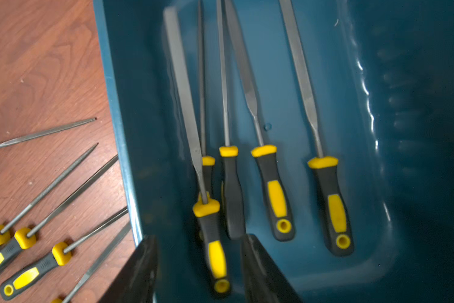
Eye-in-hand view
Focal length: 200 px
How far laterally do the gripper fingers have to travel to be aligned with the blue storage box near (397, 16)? The lateral shift required before the jaws line up with the blue storage box is 106 mm to the right.
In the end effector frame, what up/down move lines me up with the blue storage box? To line the gripper up with the blue storage box in its own frame, it must move 91 mm up.
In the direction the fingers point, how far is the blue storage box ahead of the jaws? The approach-axis offset between the TCP and the blue storage box is 65 mm.
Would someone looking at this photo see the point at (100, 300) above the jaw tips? No.
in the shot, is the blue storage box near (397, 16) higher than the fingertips Yes.
